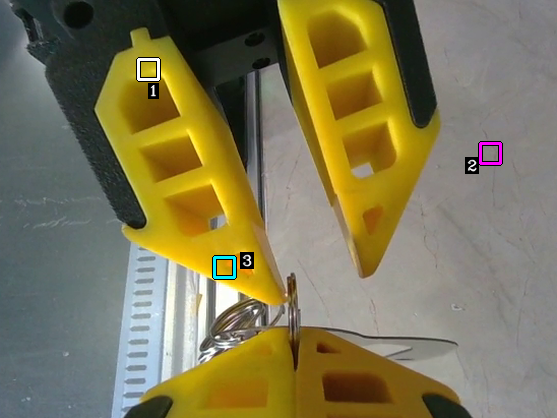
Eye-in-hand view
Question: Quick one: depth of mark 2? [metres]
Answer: ~0.391 meters

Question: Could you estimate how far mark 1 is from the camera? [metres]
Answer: ~0.081 meters

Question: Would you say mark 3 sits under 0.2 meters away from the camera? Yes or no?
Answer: yes

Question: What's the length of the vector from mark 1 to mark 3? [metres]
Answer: ~0.044 meters

